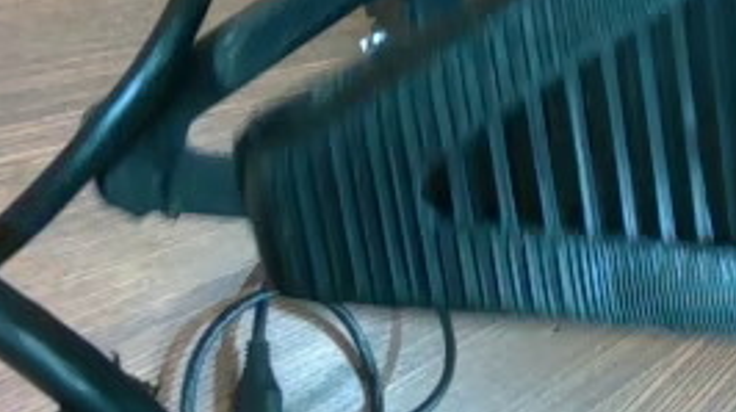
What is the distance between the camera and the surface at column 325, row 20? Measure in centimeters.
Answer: I'd estimate 15.5 cm.
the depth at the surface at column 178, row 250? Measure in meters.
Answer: Maybe 0.420 m.
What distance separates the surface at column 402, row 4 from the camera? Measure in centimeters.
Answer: Around 16.4 cm.
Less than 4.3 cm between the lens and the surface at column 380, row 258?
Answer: no
